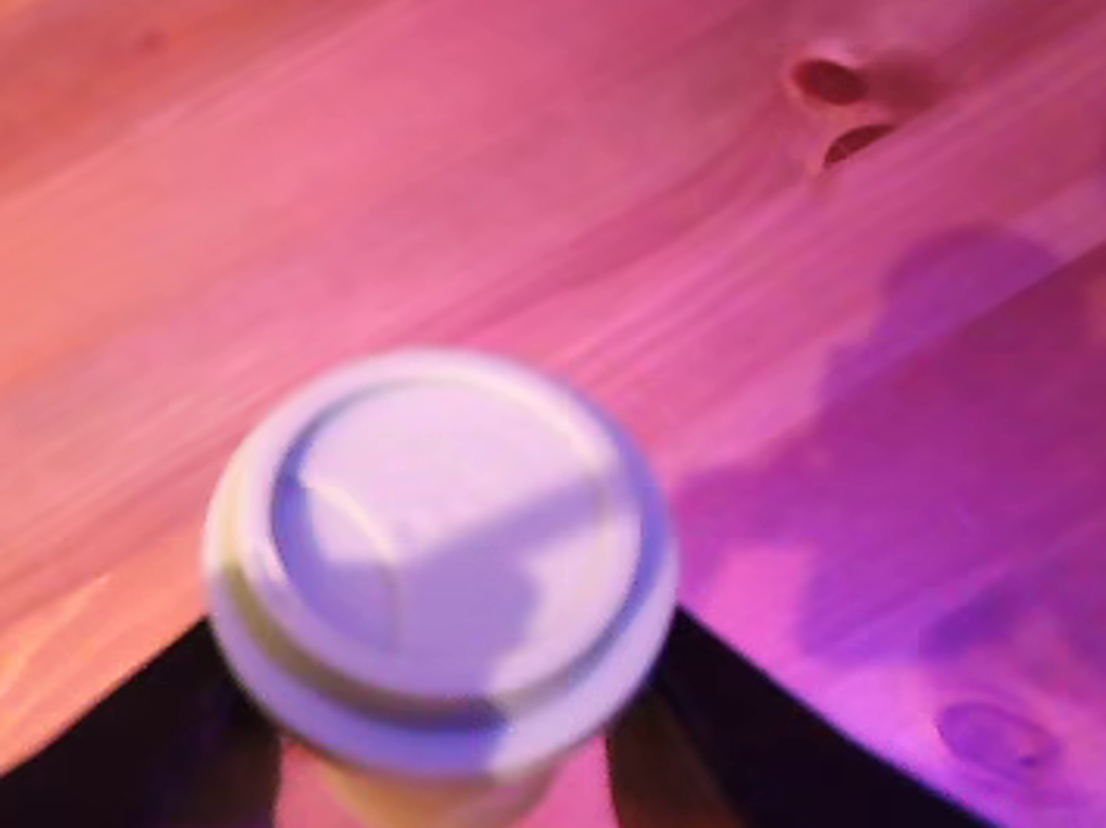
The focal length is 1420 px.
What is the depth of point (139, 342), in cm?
31.7
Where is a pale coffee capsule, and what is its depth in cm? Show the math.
Position in the image: (442, 573)
Edge pixels: (288, 730), (592, 406)
Size in pixels = √((592 - 288)² + (730 - 406)²) = 444 px
Real size ≈ 3.1 cm
Depth = focal length × real size / size in pixels = 1420 × 3.1 / 444 = 9.9 cm
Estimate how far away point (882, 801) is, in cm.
8.7
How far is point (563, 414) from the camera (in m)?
0.10
